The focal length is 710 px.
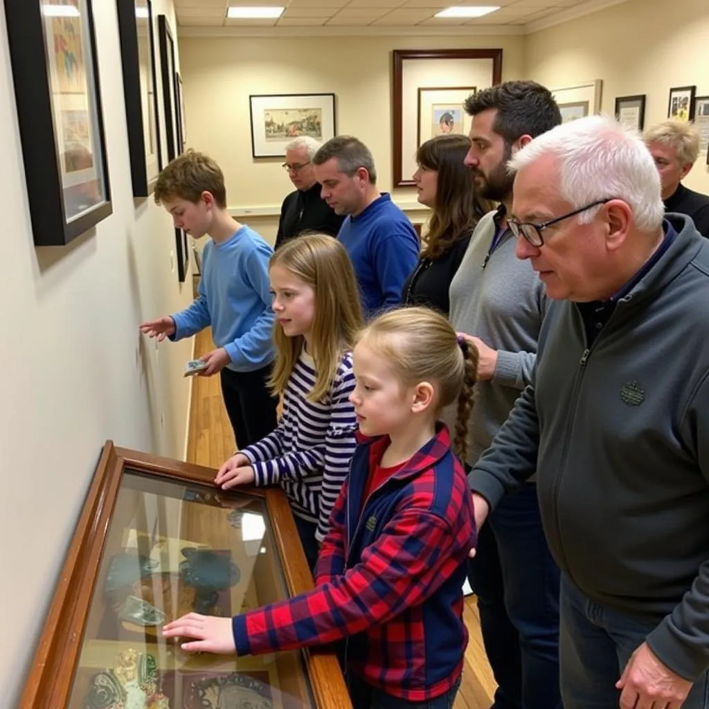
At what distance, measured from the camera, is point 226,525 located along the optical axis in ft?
4.87

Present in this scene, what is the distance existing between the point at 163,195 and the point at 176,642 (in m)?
1.70

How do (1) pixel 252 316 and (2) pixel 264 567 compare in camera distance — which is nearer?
(2) pixel 264 567

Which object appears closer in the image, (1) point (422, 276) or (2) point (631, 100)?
(1) point (422, 276)

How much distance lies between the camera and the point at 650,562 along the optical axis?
3.74 ft

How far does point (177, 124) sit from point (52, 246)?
4.20 m

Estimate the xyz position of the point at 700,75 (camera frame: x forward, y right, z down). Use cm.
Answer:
(520, 254, -205)

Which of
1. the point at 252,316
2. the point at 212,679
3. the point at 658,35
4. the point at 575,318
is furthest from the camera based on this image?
the point at 658,35

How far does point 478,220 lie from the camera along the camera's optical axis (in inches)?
84.3

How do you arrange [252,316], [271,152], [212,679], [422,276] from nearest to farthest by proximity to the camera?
[212,679] → [422,276] → [252,316] → [271,152]

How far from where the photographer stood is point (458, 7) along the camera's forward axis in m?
6.65

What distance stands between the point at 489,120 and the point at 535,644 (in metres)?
1.31

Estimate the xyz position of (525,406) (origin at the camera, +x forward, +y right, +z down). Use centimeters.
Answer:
(151, 36, 11)

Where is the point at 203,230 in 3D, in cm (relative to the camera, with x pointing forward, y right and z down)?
(249, -53, -44)

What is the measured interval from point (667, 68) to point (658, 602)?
18.1 feet

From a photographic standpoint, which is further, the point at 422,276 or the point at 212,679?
the point at 422,276

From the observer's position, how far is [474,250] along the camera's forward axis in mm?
1834

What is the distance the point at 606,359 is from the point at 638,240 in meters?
0.19

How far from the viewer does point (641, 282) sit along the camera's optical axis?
1.08 m

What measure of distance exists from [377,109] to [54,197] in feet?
23.5

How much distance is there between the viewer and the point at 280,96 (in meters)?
7.54

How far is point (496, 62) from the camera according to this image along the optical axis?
7891 millimetres

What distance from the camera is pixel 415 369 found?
4.01 ft
